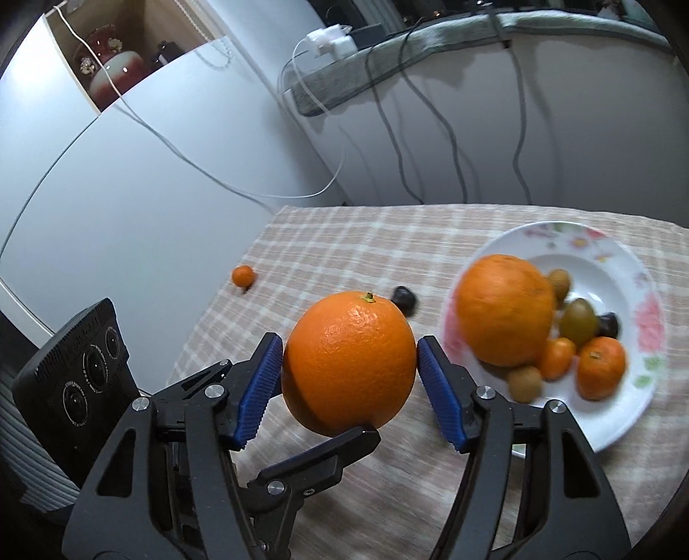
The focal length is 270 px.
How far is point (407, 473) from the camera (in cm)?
14.4
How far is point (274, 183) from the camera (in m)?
0.520
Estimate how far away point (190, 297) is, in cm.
41.4
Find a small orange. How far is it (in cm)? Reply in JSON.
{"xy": [553, 364], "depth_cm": 12.2}
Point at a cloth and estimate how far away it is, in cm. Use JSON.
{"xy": [420, 475], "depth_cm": 13.9}
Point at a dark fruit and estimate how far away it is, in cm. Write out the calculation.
Location: (403, 298)
Opposite edges: (394, 290), (414, 309)
Apparent span = sqrt((414 - 394)^2 + (309 - 290)^2) = 28 px
True span: about 2.5 cm
Distance = focal length * true span / apparent span = 270 * 2.5 / 28 = 24.1 cm
